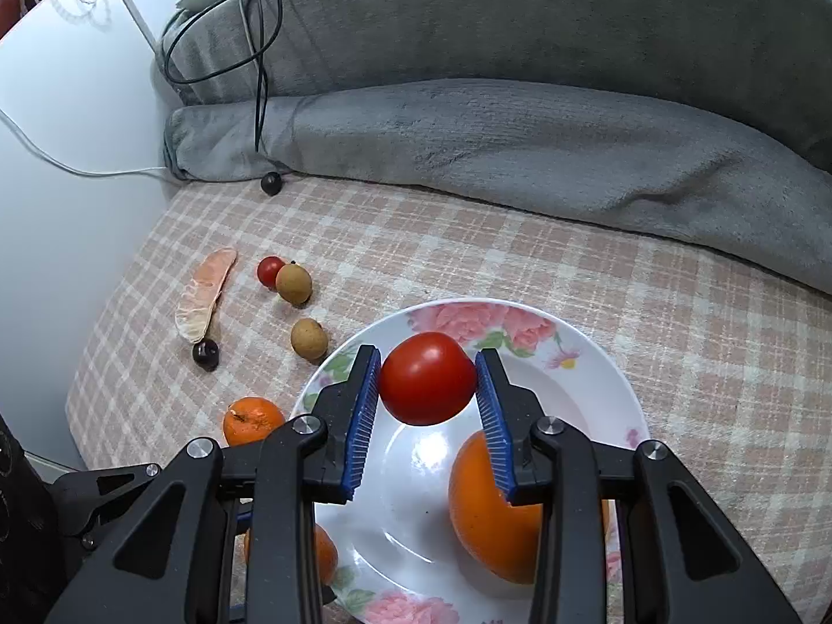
How far back from the lens is the plate at pixel x=589, y=365? Roughly is fine. Tell me briefly.
From the lens, the plate at pixel x=589, y=365 is about 152 mm away.
How much jaw opening does the red tomato at pixel x=427, y=377 require? Roughly is fine. Tell me briefly.
Side to side, the width of the red tomato at pixel x=427, y=377 is about 33 mm.
How far is the large orange at pixel x=490, y=516 from me, looking through this camera? Roughly is fine. Tell me briefly.
Along the camera's viewing axis, the large orange at pixel x=490, y=516 is 100 mm out.
